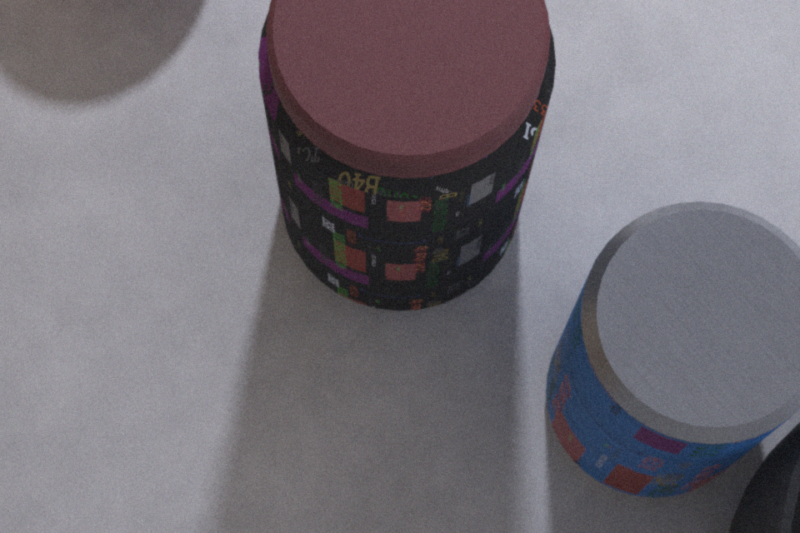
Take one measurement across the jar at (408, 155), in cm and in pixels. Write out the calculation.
Real size ≈ 8.1 cm
Edge pixels: (272, 155), (534, 155)
Apparent size = 534 − 272 = 262 px
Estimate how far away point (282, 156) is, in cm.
48.8
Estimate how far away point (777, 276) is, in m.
0.473
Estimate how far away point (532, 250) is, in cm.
59.0
